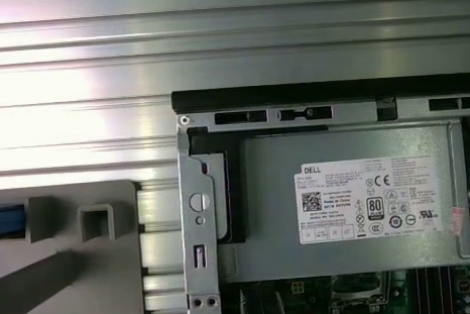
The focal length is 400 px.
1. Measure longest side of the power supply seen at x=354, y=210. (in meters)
0.123 metres
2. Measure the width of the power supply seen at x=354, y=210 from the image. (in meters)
0.078 metres
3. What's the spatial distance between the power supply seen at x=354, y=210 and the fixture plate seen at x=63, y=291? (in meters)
0.283 metres
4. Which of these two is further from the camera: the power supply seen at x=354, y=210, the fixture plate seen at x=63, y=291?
the fixture plate
